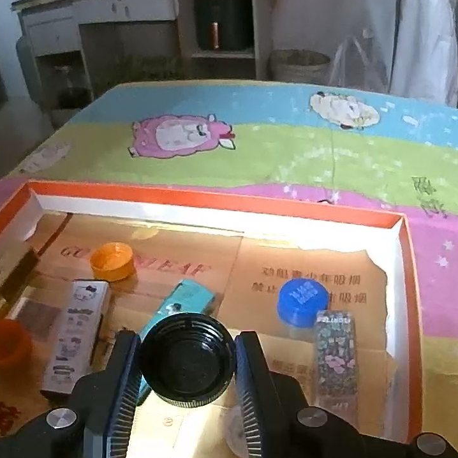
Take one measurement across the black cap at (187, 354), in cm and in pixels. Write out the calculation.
Physical span ≈ 3.0 cm
Endpoints: (187, 312), (187, 407)
Apparent span = 407 − 312 = 95 px
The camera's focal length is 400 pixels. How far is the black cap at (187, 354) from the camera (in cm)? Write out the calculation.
Depth = focal length × physical span / apparent span = 400 × 3.0 / 95 = 12.6 cm
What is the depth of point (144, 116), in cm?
46.8
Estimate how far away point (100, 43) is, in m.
1.711
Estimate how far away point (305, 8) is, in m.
1.598
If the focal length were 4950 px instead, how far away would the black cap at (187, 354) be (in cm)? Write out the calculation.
Depth = focal length × physical span / apparent span = 4950 × 3.0 / 95 = 156.3 cm
